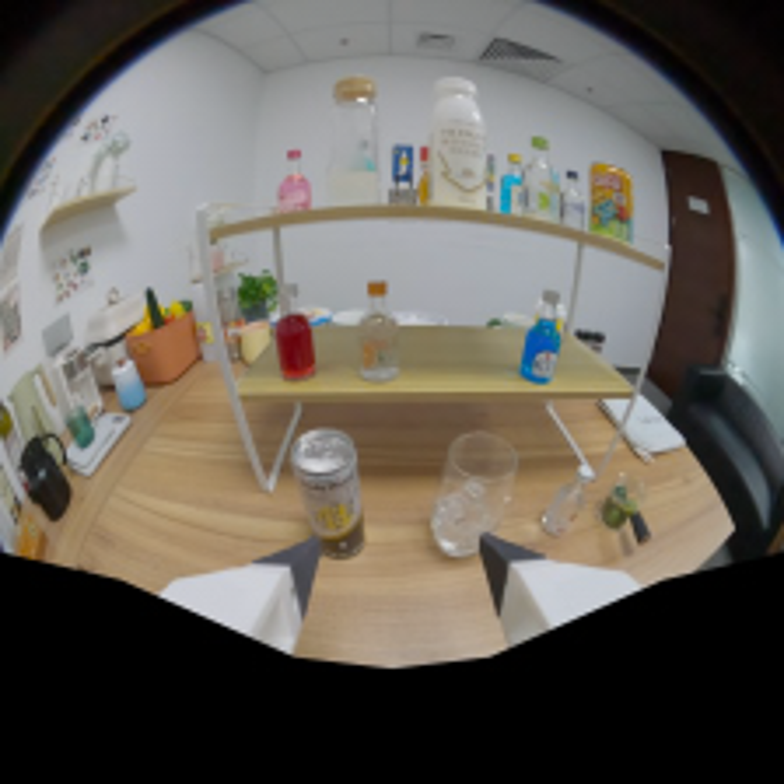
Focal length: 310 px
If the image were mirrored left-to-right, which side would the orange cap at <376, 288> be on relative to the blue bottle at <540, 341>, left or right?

Right.

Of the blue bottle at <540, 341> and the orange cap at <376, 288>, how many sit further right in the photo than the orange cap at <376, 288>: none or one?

One.

